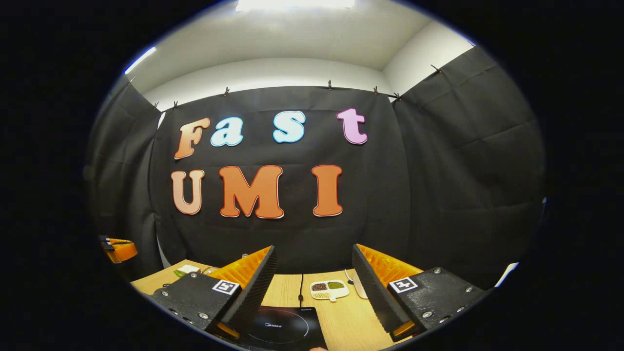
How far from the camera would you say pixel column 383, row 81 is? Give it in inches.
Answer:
59.5 in
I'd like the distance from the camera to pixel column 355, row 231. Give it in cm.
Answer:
84.0 cm
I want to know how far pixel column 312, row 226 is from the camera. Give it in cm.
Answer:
82.4 cm
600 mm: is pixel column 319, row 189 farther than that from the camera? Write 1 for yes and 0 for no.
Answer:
1
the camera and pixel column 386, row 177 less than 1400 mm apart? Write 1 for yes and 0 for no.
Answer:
1
